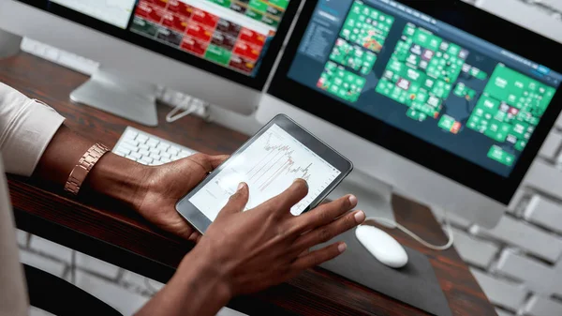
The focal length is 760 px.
1. How long do you think the tablet is? (Unit: meters) Leave out the unit.
0.25
2. I want to know how far the tablet is from the camera. (Unit: meters) Leave out the unit.
1.13
3. the tablet how wide
(Unit: meters) Leave out the unit.
0.13
4. Give me the depth of the monitor stand @ 119,97. (Unit: meters) Leave out the unit.
1.45
5. width of the wristwatch? (Unit: meters) Leave out the unit.
0.02
6. Q: distance between the white keyboard @ 149,148 and the tablet @ 268,173? (Unit: meters) Leave out the unit.
0.23
